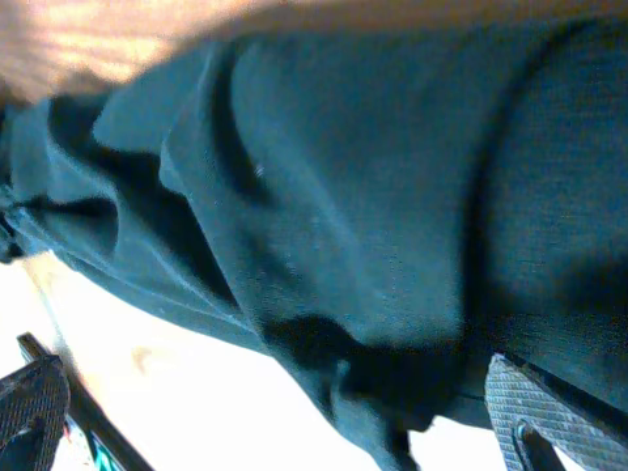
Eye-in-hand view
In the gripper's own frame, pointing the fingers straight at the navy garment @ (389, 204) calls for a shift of 28 millimeters right and 35 millimeters up.
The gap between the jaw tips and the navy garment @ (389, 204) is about 51 millimeters.
